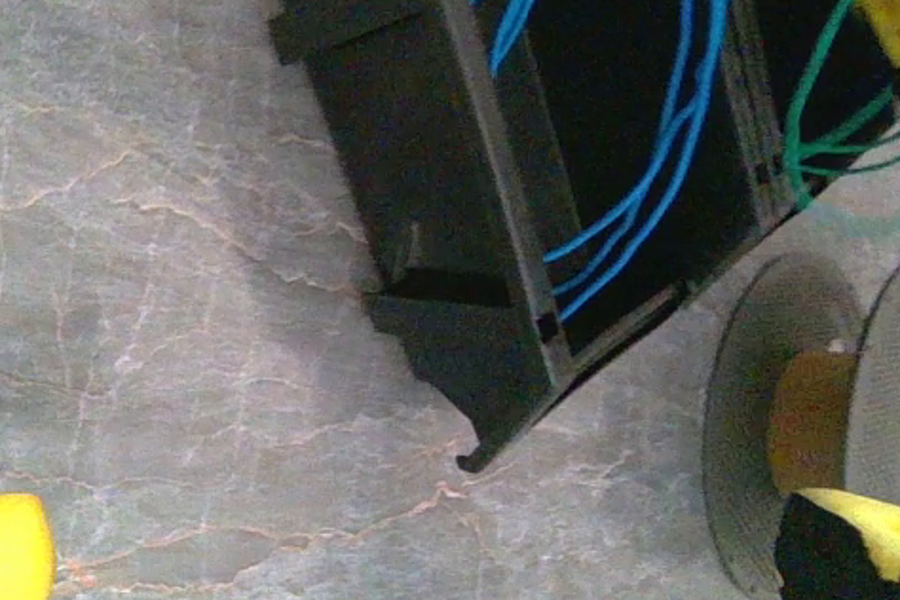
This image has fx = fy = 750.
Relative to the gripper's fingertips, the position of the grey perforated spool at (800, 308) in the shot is higher.
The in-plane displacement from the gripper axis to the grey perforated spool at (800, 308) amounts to 0.22 m right and 0.14 m down.
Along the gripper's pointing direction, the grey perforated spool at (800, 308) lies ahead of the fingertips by 0.30 m.
